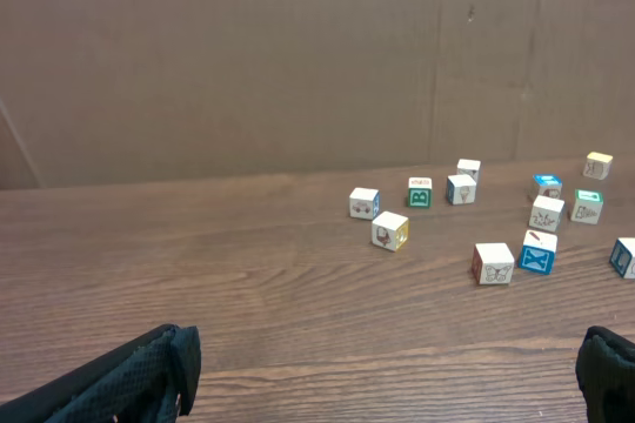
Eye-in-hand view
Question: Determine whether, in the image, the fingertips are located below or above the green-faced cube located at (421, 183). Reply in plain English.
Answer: In the image, the fingertips are below the green-faced cube located at (421, 183).

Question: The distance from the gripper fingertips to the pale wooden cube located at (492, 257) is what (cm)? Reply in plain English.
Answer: The straight-line distance between the gripper tips and the pale wooden cube located at (492, 257) is 28.3 centimetres.

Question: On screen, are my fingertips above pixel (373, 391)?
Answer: Yes.

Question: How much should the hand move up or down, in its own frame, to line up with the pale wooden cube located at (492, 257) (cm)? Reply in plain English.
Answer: The TCP, moving up or down in the gripper's frame to center on the pale wooden cube located at (492, 257), needs to go 12.2 centimetres down.

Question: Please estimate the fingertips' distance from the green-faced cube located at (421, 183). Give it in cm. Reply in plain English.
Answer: The separation between the fingertips and the green-faced cube located at (421, 183) measures 41.3 centimetres.

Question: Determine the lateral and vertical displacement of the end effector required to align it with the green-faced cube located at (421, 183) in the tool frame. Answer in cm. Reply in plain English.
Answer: The in-plane displacement from the gripper axis to the green-faced cube located at (421, 183) amounts to 6.1 centimetres right and 11.3 centimetres down.

